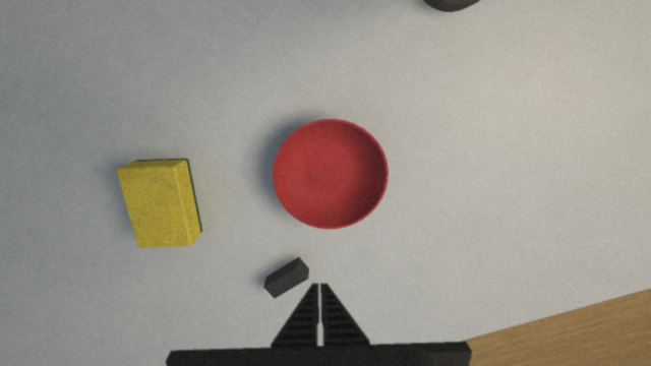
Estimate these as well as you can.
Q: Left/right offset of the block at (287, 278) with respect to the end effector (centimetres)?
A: 4 centimetres to the left or so.
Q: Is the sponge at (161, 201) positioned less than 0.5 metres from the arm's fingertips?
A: yep
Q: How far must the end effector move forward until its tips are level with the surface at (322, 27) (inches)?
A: Close to 9 inches.
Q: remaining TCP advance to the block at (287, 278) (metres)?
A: Approximately 0.20 metres.
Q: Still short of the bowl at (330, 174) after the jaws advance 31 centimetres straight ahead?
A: nope
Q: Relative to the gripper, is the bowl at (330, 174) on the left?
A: nope
